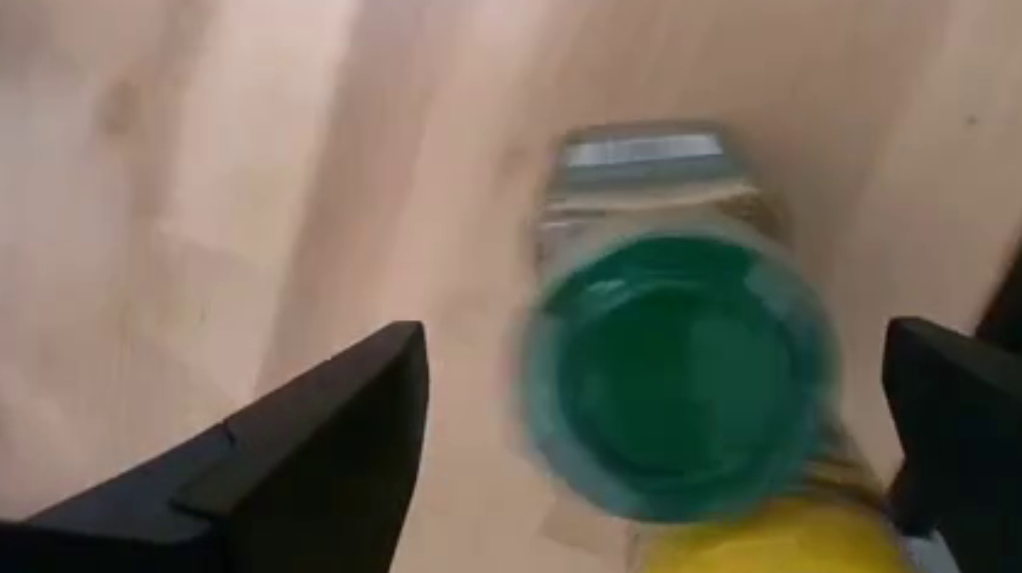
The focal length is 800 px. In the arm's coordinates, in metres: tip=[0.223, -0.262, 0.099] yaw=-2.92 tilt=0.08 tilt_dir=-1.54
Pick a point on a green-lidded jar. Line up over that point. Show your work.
Green-lidded jar: pixel (682, 380)
Going straight down, the gripper lands at: (645, 359)
Gap right in the picture ≈ 0.004 m
Gap up in the picture ≈ -0.003 m
Picture right, in the arm's axes = (cos(yaw), sin(yaw)) = (cos(-2.92), sin(-2.92)) = (-0.976, -0.220)
Picture up, in the arm's axes = (-sin(yaw), cos(yaw)) = (0.220, -0.976)
Move = gap right * picture right + gap up * picture up = 0.004 * (-0.976, -0.220) + (-0.003) * (0.220, -0.976) = (-0.005, 0.002) m
Goal = tip + move = (0.223, -0.262) + (-0.005, 0.002) = (0.218, -0.260) m
Length of the move = sqrt((-0.005)^2 + 0.002^2) = 0.005 m
Lined up to begin with (within 0.02 m)? 0.005 < 0.02, so yes
